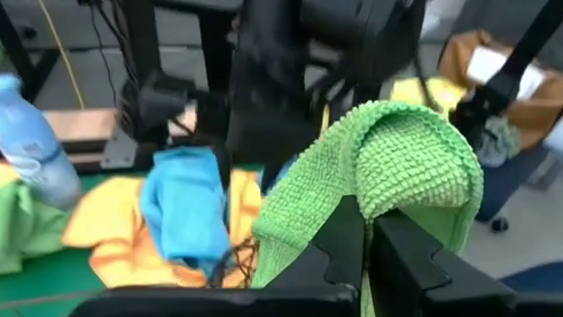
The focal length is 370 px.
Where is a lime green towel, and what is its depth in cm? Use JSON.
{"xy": [8, 230], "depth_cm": 45.0}
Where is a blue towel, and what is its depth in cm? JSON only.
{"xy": [184, 195], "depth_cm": 54.7}
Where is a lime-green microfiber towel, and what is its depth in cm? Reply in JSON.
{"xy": [392, 157], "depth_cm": 10.0}
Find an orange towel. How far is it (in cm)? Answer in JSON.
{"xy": [107, 227], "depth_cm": 51.1}
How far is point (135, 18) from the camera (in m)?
0.45
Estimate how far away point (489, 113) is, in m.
0.68
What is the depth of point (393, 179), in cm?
9.5
